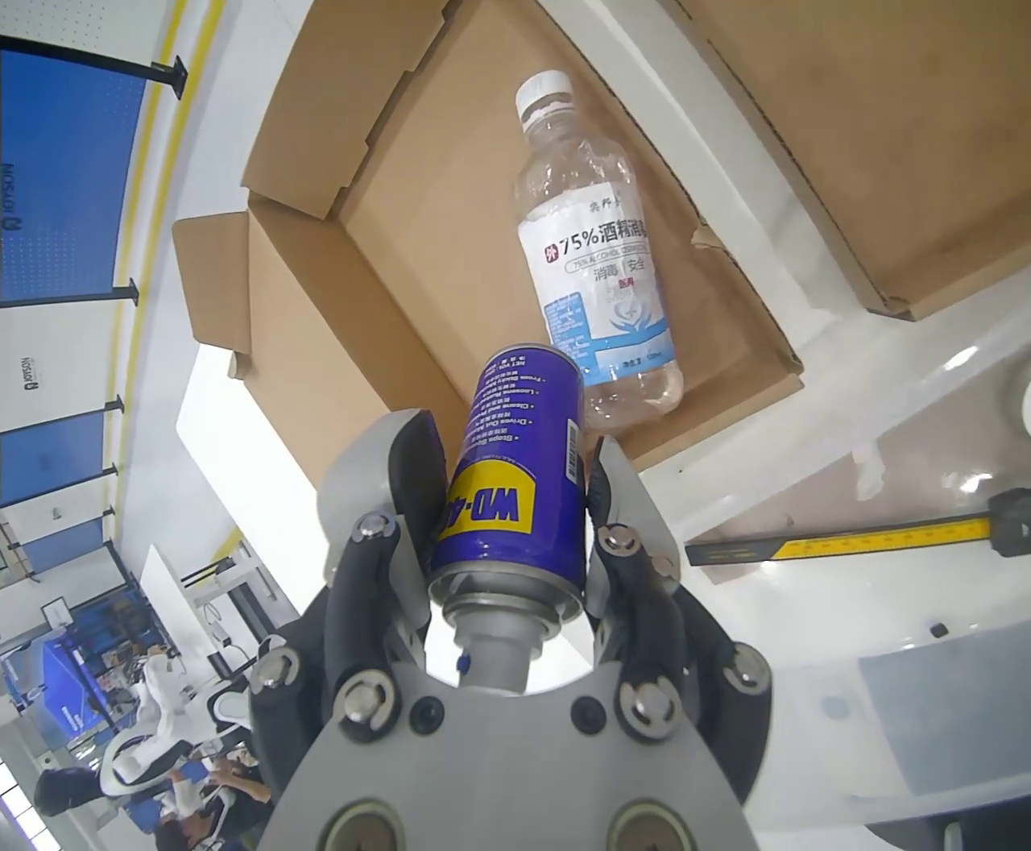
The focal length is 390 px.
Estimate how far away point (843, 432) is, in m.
0.206
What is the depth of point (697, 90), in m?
0.187
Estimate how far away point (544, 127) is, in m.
0.186
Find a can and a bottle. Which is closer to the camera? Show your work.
Can: at (525, 385), depth ≈ 13.5 cm
Bottle: at (592, 242), depth ≈ 17.8 cm
Depths: 13.5 < 17.8
Closer to the camera: can
